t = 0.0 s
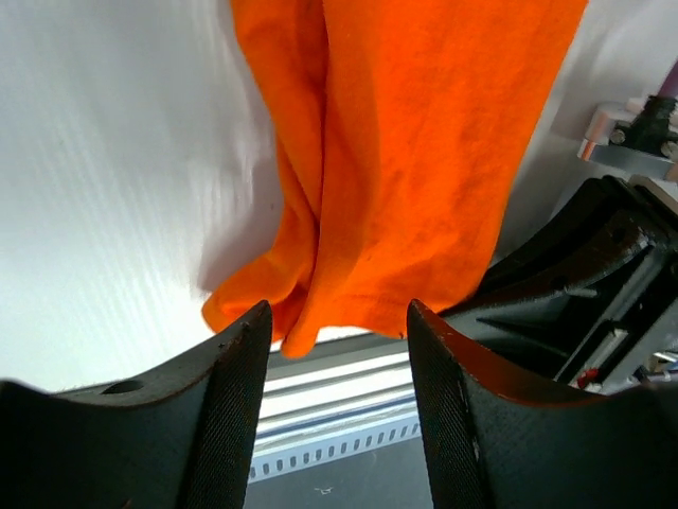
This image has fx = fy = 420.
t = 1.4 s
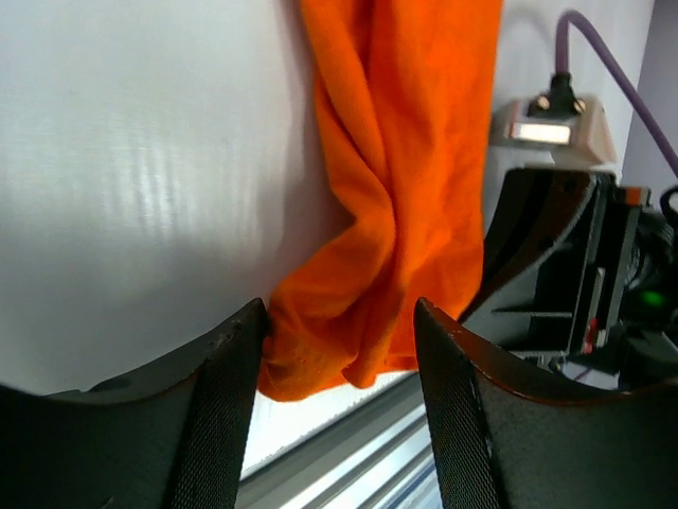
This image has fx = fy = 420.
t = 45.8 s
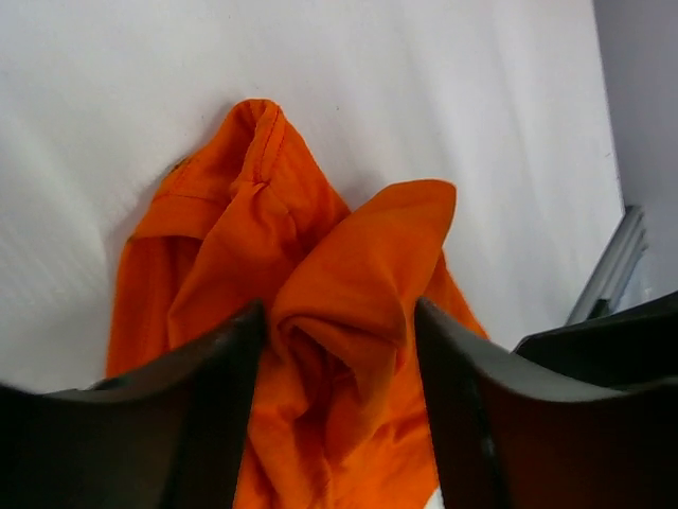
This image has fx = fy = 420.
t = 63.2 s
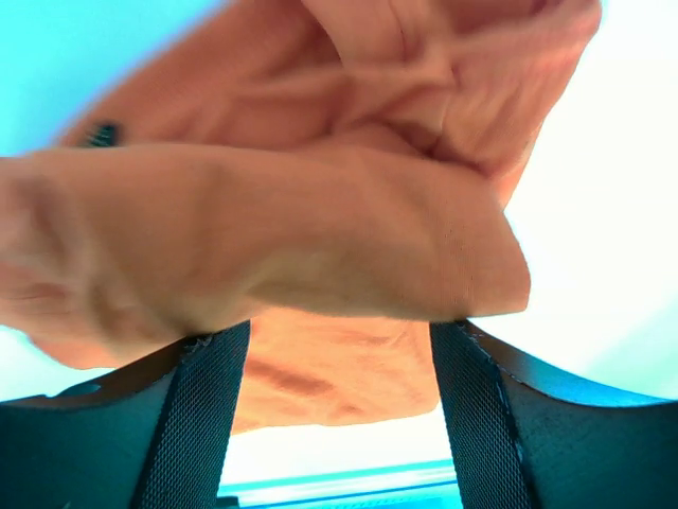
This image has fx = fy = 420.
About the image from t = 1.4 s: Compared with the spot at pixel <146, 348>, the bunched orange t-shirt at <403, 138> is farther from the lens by 3.4 centimetres.
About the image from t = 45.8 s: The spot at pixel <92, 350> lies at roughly 15.3 centimetres from the camera.
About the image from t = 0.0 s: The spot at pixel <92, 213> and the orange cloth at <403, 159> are 13.0 centimetres apart.
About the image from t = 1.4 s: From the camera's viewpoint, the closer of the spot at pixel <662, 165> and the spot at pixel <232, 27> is the spot at pixel <232, 27>.
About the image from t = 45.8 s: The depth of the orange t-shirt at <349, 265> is 15.6 centimetres.
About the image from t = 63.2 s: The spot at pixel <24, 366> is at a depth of 21.6 centimetres.
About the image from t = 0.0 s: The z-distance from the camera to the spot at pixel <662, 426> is 3.6 centimetres.
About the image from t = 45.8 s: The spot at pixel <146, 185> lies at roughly 16.3 centimetres from the camera.
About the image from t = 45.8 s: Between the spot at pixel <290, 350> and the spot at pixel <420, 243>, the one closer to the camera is the spot at pixel <290, 350>.
